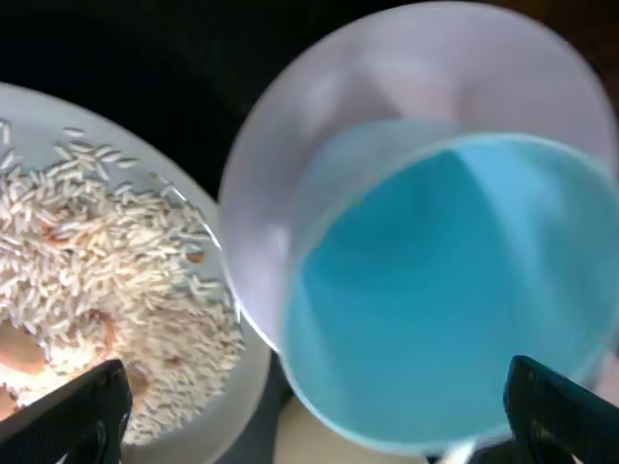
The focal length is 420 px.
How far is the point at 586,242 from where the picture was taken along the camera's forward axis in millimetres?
91

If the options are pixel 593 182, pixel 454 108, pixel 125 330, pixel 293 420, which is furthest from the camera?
pixel 293 420

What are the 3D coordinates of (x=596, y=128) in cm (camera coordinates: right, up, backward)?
(8.3, 3.0, -11.7)

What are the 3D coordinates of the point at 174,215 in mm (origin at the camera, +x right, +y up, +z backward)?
(-50, 6, -156)

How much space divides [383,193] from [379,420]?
0.262 feet

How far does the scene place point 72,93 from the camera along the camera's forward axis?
142 mm

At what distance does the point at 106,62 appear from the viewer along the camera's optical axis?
140 millimetres

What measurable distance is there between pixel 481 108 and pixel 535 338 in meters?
0.071

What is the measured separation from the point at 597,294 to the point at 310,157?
0.077 m

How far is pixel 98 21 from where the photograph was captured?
135 millimetres

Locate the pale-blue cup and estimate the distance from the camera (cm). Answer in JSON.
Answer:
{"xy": [462, 285], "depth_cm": 12.6}

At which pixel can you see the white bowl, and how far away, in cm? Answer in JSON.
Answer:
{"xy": [423, 92], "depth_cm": 13.0}

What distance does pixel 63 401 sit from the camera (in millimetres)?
73

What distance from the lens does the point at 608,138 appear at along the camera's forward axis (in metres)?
0.117

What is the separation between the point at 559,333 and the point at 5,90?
160 millimetres

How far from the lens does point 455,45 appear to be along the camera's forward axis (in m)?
0.116

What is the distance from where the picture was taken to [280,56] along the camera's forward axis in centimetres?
14.5

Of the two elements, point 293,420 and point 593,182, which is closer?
point 593,182

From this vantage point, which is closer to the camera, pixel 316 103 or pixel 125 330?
pixel 316 103
